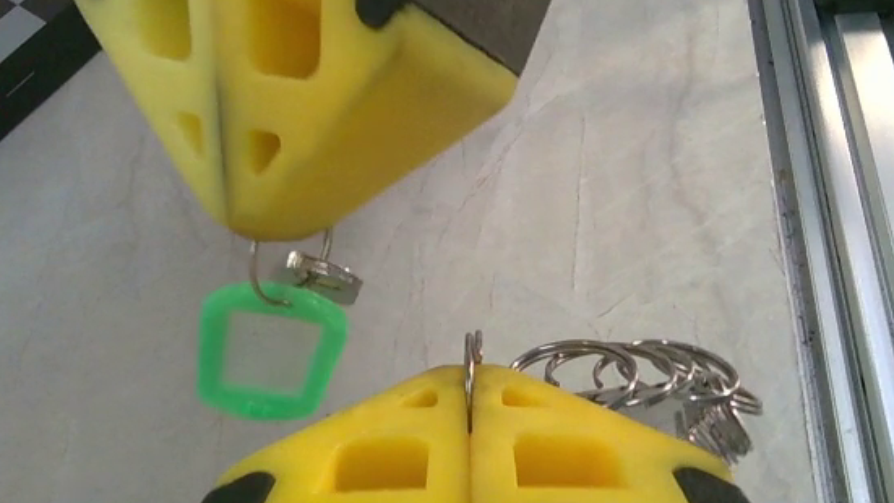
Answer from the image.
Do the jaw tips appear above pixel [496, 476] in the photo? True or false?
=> True.
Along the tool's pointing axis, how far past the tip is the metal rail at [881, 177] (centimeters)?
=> ~19.3 centimeters.
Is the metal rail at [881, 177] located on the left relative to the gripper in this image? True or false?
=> False.
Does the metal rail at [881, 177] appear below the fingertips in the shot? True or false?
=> False.
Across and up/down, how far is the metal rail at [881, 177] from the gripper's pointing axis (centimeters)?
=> 19.3 centimeters to the right, then 6.3 centimeters down.
